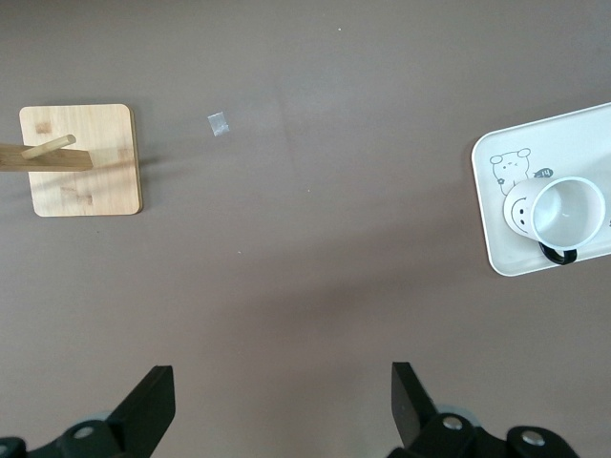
**Let me know the depth of the spot at (70, 398). A rough figure will do.**
Approx. 62 cm

**Let me know the depth of the cup near (565, 211). A rough figure will do.**
Approx. 53 cm

**Let me know the depth of the small scrap near (217, 122). A rough figure will do.**
Approx. 54 cm

**Let me know the depth of the spot at (463, 110). A rough figure will do.**
Approx. 53 cm

**Let me know the depth of the spot at (342, 290). A rough figure will do.**
Approx. 58 cm

**Let me know the depth of the spot at (561, 401). A rough figure will do.**
Approx. 60 cm

**How far is the spot at (342, 290) away from the cup near (565, 211)? A rough figure will do.**
Approx. 34 cm

**Please report the distance between the lens and the spot at (438, 108). A rough figure will do.**
Approx. 53 cm

